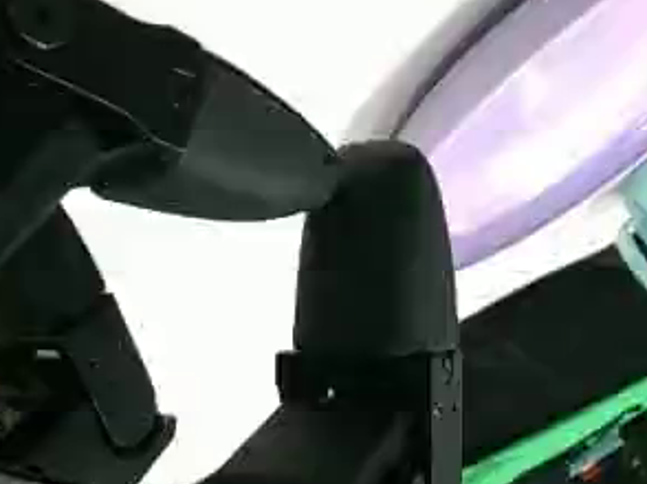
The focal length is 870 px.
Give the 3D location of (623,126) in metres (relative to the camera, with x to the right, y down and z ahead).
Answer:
(0.141, -0.054, 0.412)

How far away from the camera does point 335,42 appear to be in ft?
0.838

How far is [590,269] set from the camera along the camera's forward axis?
1051mm

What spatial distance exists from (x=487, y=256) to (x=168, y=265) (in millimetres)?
179

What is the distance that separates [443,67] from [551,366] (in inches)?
29.20

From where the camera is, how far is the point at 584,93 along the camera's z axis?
0.373m

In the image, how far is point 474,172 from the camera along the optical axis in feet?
1.218

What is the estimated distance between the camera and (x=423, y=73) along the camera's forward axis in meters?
0.290

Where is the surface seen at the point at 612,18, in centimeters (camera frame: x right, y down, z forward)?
(10.6, -8.1, 32.6)

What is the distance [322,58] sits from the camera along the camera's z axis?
0.844 ft

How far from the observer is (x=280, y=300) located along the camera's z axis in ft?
1.236

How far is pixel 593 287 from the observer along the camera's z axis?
1.040 m

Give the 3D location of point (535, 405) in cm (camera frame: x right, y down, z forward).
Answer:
(23.6, 18.2, 94.0)

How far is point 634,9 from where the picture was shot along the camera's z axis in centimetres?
33.0
